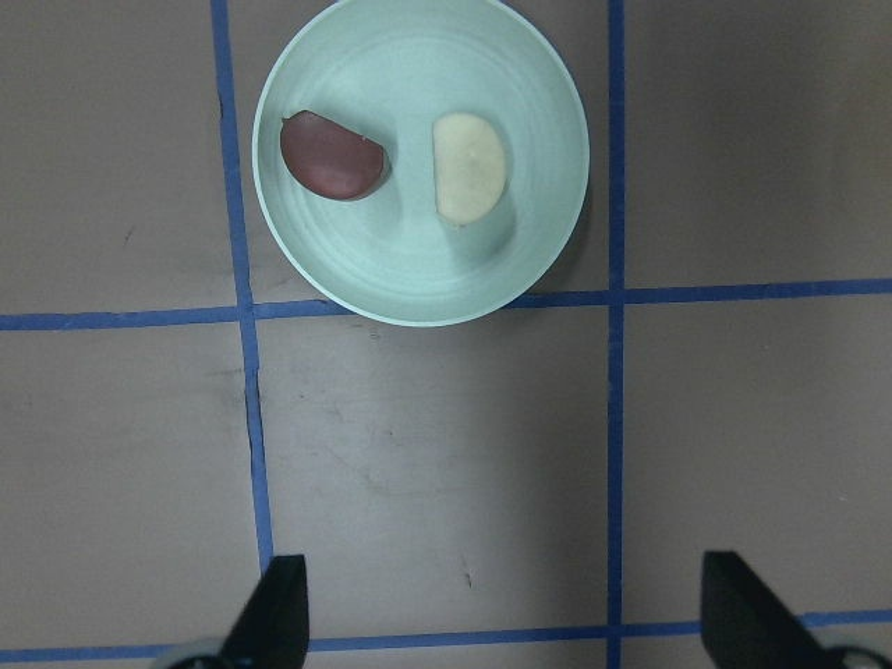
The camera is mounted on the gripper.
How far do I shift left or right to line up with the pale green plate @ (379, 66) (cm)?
left by 5.7 centimetres
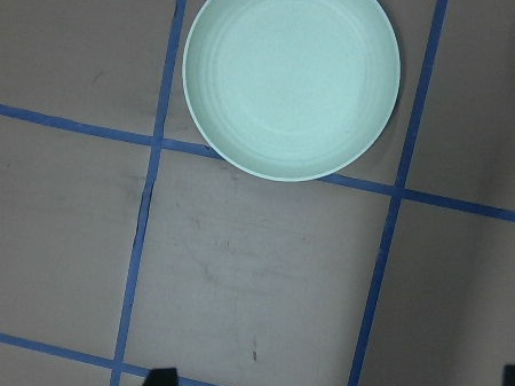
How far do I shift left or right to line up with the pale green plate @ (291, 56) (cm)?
left by 2.0 centimetres
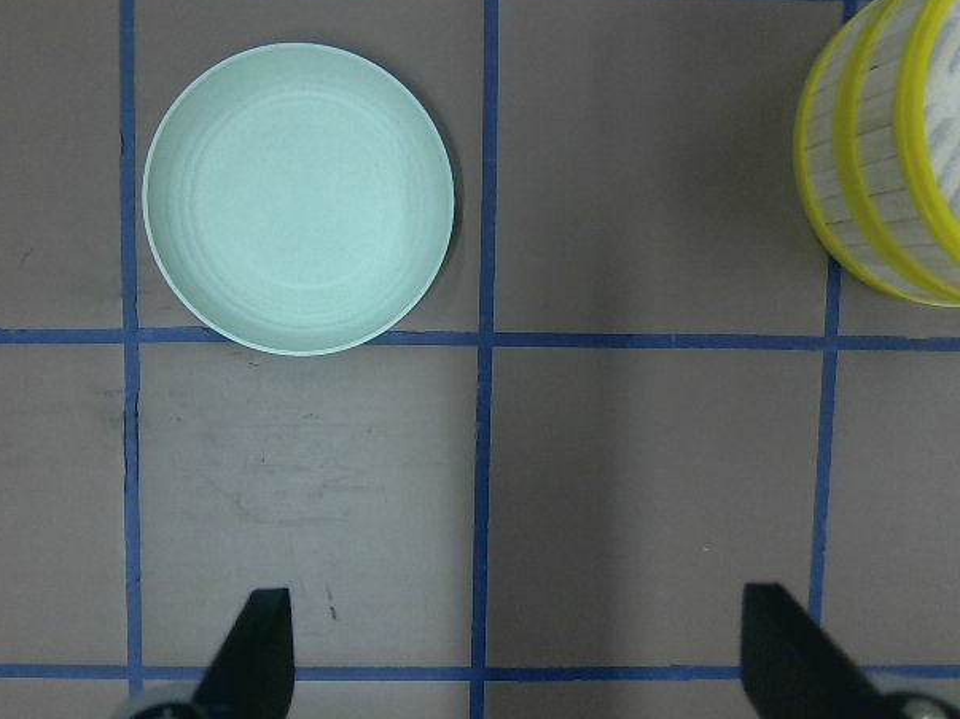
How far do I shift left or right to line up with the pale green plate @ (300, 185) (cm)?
left by 11.9 centimetres
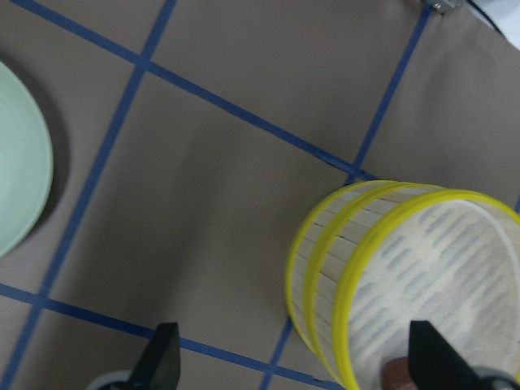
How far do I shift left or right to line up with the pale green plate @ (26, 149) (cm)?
left by 20.9 centimetres
